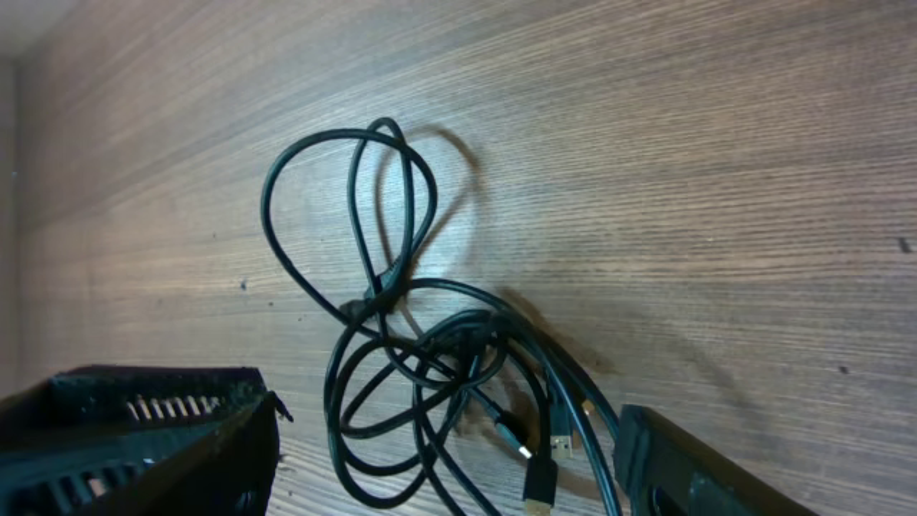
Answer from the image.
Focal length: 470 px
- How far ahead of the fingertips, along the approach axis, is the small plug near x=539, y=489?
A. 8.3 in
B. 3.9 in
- B
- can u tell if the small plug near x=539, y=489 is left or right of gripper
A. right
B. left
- A
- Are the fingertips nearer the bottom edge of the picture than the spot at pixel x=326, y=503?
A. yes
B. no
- B
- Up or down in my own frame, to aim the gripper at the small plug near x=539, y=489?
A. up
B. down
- B
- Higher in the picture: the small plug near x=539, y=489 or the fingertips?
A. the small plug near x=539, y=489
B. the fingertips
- B
